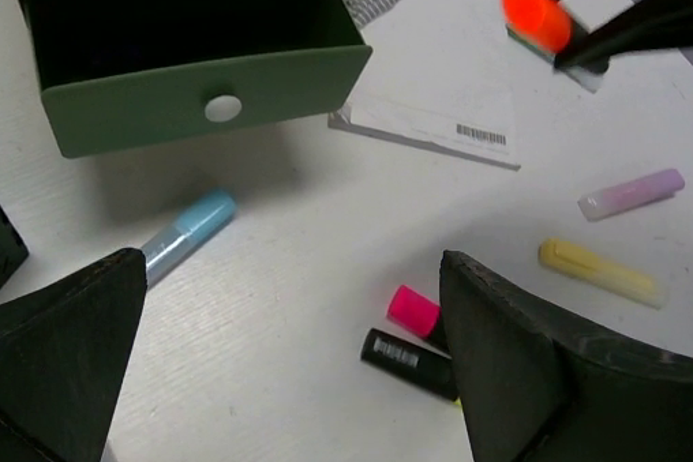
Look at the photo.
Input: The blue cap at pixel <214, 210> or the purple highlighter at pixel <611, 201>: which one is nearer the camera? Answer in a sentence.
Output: In the comparison between the blue cap at pixel <214, 210> and the purple highlighter at pixel <611, 201>, the closer to the camera is the blue cap.
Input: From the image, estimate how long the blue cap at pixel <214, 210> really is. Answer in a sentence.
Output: Physically, the blue cap at pixel <214, 210> is about 1.7 in in length.
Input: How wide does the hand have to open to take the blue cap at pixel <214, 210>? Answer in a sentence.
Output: The blue cap at pixel <214, 210> is approximately 1.0 in in width.
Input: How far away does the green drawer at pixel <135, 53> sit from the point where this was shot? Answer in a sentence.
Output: The green drawer at pixel <135, 53> sits 13.4 in from the camera.
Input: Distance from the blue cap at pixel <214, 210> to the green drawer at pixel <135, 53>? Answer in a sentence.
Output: The estimated distance from the blue cap at pixel <214, 210> to the green drawer at pixel <135, 53> is 4.7 in.
